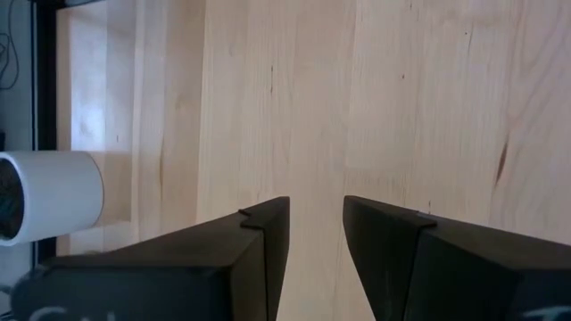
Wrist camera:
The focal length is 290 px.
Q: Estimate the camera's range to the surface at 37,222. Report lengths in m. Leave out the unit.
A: 0.286
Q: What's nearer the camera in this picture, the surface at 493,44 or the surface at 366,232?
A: surface at 366,232
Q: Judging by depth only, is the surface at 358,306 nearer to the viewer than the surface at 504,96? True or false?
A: False.
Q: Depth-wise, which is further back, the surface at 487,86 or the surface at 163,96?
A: surface at 163,96
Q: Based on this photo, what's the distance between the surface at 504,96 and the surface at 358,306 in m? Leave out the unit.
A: 0.177
